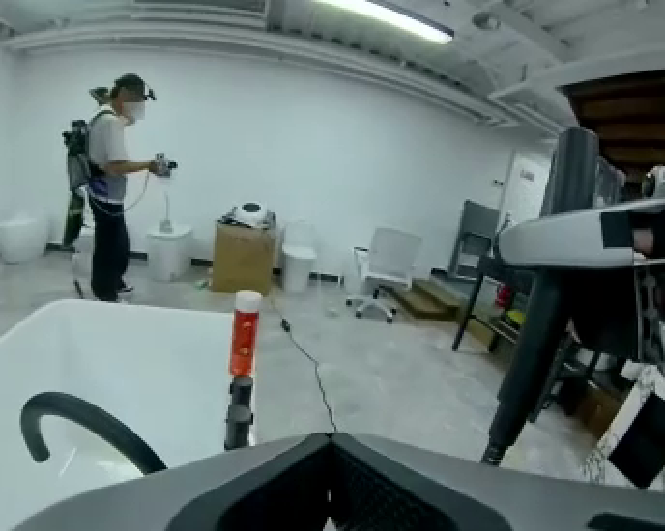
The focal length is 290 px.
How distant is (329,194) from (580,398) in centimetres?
319.1

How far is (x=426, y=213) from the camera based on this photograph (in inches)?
151.39

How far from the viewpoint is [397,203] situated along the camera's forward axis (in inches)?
146.62

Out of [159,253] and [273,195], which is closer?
[159,253]

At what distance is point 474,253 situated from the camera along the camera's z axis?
395.6 cm

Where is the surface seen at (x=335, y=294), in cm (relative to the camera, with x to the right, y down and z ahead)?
(3.4, 33.1, 331.8)

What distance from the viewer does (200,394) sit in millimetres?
910

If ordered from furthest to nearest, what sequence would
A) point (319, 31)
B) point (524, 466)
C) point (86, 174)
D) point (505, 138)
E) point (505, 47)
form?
point (505, 138) → point (319, 31) → point (505, 47) → point (86, 174) → point (524, 466)

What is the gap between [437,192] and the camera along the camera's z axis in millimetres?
3806

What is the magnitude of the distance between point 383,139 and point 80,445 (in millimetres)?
3824

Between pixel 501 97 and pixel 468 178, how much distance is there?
3.849 feet

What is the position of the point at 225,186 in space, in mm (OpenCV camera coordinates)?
(-1227, -927, 3211)

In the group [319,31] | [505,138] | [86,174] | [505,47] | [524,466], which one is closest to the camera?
[524,466]

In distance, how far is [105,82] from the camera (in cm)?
255.1

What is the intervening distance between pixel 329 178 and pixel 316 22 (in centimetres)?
178.1

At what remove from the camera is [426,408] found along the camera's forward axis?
1574 mm

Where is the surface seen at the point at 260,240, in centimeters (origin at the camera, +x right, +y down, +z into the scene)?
(-67.7, -24.1, 268.6)

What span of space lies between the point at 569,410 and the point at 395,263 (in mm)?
1878

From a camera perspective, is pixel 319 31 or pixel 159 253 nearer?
pixel 159 253

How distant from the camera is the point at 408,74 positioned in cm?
288.2

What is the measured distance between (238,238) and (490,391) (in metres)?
2.451

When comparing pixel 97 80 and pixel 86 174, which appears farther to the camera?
pixel 97 80

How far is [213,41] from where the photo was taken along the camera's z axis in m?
2.712
